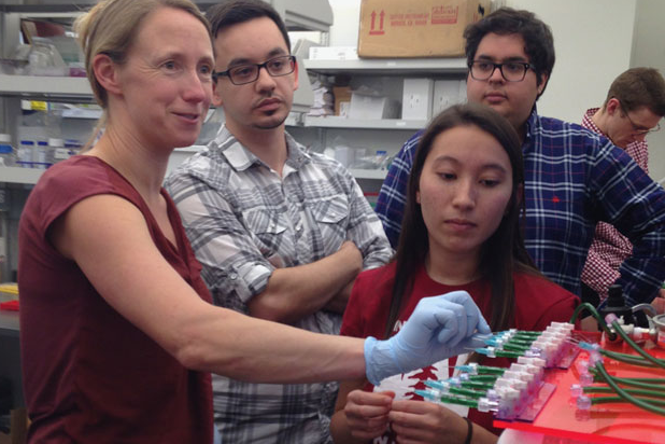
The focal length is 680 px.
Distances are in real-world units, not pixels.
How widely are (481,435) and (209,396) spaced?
1.54ft

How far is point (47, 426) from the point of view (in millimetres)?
1048

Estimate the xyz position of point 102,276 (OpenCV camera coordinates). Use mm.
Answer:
(-314, 74, 926)

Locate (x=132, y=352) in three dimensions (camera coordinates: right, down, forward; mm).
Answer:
(-309, 202, 1047)

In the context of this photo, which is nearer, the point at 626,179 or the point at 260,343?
the point at 260,343

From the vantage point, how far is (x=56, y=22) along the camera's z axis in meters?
2.97

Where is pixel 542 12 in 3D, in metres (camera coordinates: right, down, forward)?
(1.37, -1.37, 4.40)

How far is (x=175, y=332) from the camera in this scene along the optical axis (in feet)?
2.91

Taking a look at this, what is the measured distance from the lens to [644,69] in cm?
318

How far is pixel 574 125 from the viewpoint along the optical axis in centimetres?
172

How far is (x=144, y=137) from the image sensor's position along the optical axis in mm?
1125

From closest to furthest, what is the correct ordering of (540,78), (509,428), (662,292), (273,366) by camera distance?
1. (509,428)
2. (273,366)
3. (540,78)
4. (662,292)

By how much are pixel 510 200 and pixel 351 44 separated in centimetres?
444

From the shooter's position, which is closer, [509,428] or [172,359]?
[509,428]

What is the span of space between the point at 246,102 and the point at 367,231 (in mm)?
399

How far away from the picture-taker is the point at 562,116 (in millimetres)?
4352

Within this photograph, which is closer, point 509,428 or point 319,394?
point 509,428

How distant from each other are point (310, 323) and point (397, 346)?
23.4 inches

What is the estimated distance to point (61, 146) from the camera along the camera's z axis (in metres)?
2.57

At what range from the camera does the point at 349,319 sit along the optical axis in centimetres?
126

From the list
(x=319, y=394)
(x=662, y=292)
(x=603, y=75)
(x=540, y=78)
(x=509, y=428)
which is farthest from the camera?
(x=603, y=75)

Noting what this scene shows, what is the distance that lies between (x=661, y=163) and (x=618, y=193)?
4.15 metres

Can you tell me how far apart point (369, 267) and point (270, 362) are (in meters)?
0.66
